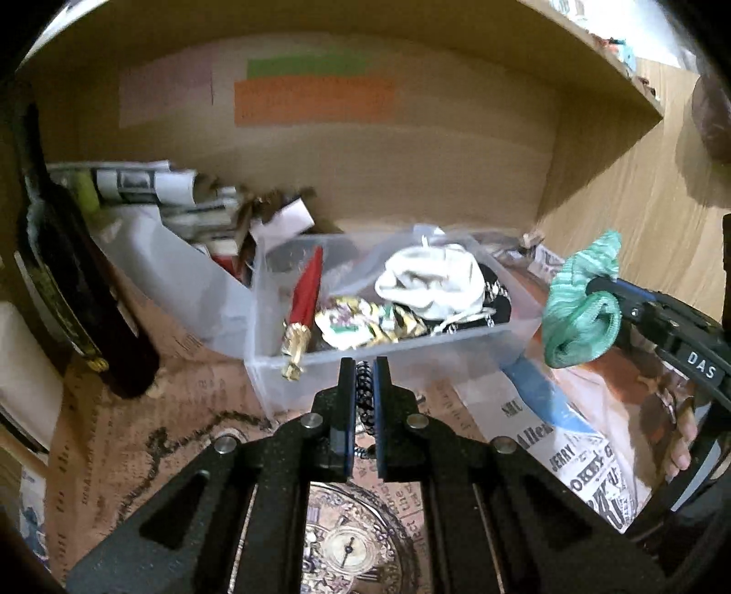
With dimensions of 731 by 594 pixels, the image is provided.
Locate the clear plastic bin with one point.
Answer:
(512, 338)

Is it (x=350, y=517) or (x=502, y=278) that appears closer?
(x=350, y=517)

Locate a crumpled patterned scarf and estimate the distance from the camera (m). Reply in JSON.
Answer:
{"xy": [361, 320], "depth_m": 0.182}

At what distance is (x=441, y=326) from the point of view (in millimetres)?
225

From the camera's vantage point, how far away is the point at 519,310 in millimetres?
256

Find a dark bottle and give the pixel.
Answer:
[78,293]

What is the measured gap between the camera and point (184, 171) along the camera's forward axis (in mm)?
202

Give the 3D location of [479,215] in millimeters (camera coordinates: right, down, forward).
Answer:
(199, -139, 448)

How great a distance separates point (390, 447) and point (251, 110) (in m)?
0.373

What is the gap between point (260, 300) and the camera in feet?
0.672

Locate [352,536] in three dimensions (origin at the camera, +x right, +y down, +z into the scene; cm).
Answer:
(-0.9, 15.8, 13.3)

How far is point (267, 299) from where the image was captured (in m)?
0.222

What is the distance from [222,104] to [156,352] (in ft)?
0.992

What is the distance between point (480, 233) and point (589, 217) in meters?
0.207

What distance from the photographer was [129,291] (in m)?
0.182

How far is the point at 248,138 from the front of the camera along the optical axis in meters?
0.296

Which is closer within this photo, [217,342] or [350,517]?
[350,517]

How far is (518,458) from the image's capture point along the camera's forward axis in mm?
56

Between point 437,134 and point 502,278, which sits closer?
point 502,278

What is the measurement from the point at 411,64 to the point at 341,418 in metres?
0.402
